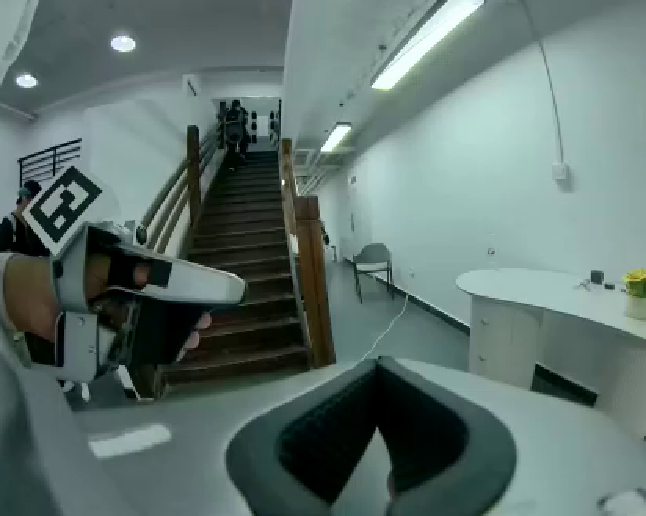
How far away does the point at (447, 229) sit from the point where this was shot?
6.1 ft
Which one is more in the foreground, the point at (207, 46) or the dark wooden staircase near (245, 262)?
the dark wooden staircase near (245, 262)
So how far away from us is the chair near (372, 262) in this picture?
9.1 ft
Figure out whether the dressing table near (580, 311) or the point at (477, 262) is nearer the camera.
the dressing table near (580, 311)
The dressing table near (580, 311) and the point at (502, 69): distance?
5.0 ft
